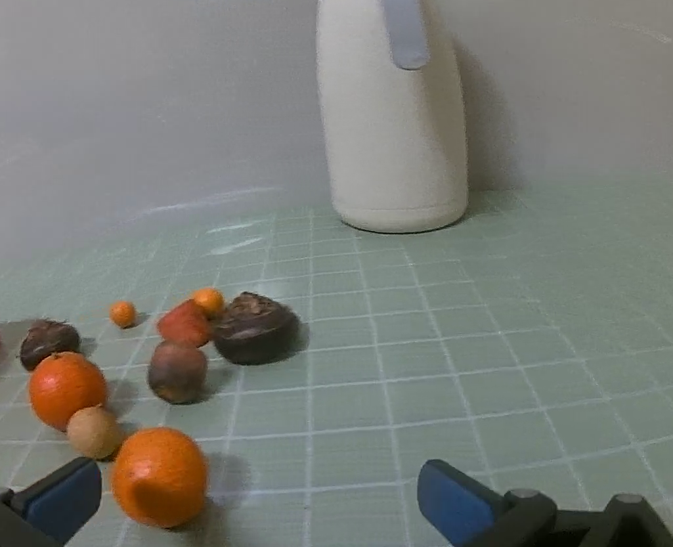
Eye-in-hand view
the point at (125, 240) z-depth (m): 0.481
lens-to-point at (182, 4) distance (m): 0.449
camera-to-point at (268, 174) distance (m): 0.528
